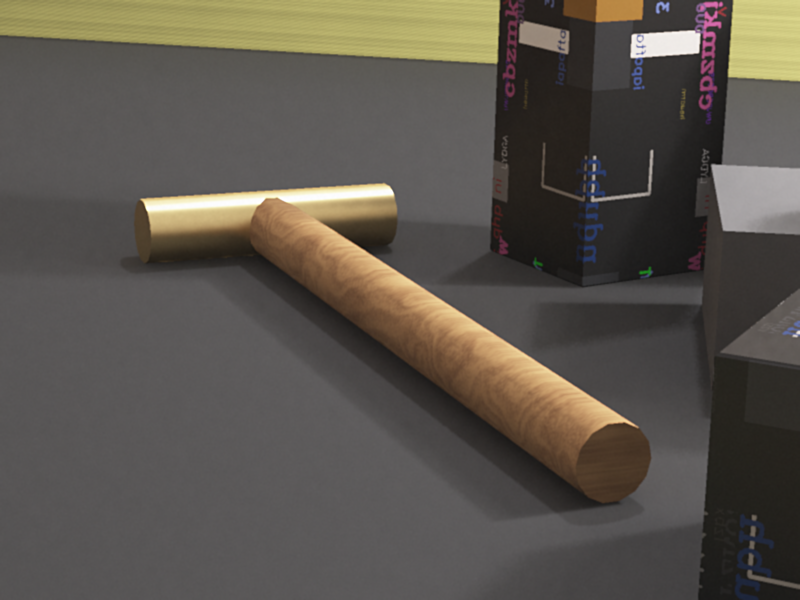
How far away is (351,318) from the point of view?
0.739m

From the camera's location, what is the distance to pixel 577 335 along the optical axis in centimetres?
74.9

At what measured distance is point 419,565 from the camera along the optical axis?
53.5 centimetres

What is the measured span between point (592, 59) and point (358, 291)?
0.144 meters

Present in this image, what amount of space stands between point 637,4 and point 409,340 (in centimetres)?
19.4

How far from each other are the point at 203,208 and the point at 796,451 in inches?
16.64

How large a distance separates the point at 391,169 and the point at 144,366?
0.356 m

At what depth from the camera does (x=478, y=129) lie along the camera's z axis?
1145mm

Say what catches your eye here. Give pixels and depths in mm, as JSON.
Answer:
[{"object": "hammer", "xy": [404, 318], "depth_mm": 692}]

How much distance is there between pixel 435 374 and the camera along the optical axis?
665mm

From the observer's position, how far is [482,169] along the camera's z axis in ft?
3.403

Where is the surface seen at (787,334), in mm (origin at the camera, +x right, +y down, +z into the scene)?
(92, 8, 472)

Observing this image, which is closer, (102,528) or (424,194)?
(102,528)

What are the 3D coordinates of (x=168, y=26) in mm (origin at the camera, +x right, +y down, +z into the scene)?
(-166, -196, 1428)

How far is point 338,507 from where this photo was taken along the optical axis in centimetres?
57.4

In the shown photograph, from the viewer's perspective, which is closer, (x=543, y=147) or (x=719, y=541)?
(x=719, y=541)

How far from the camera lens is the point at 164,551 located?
0.540 m

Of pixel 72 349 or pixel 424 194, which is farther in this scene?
pixel 424 194
